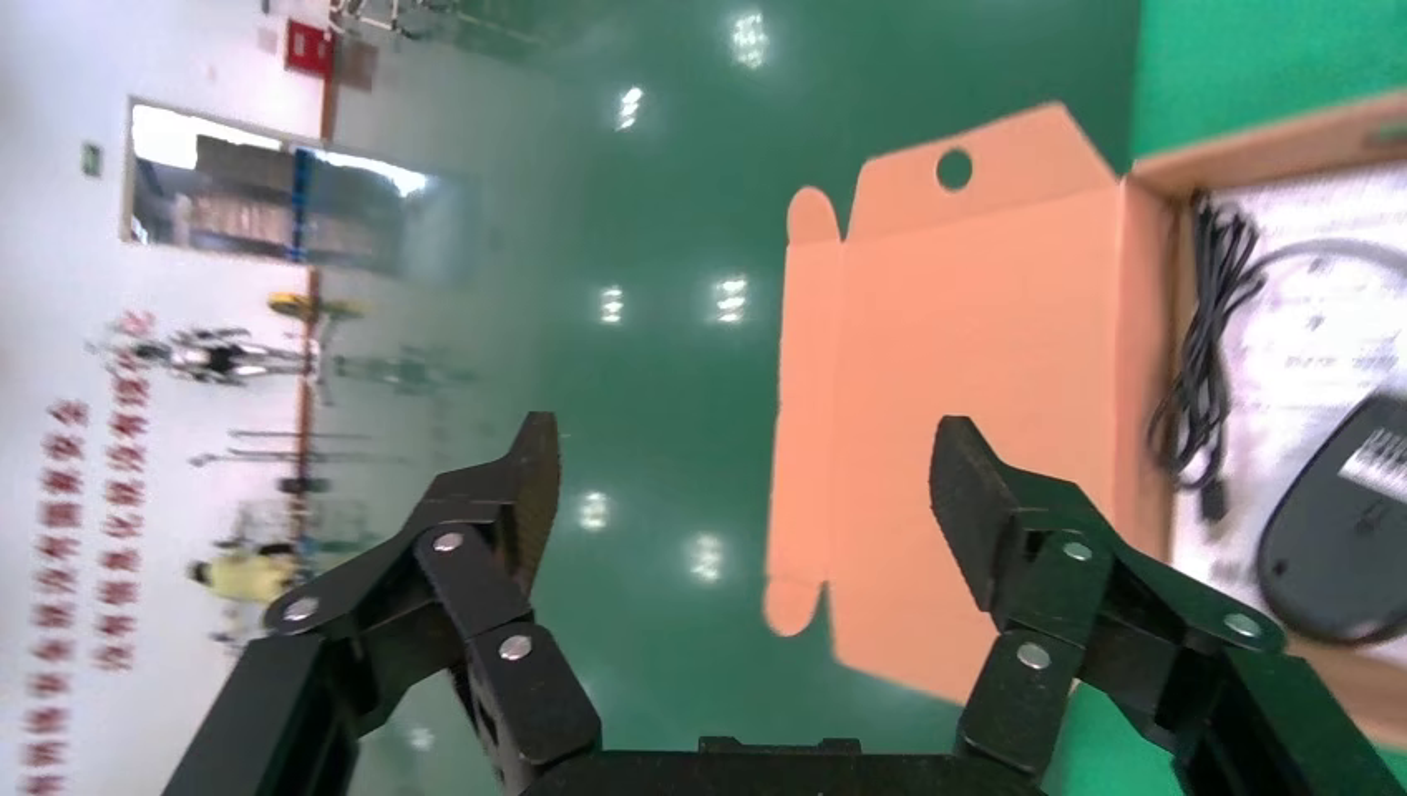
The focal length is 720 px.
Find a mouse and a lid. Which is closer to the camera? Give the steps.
Mouse: pixel (1326, 548), depth ~ 29.2 cm
Lid: pixel (979, 383), depth ~ 41.2 cm
Comparison: 29.2 < 41.2
Closer: mouse
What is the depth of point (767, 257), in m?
0.656
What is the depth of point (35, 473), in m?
2.836
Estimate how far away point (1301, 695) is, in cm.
8.5
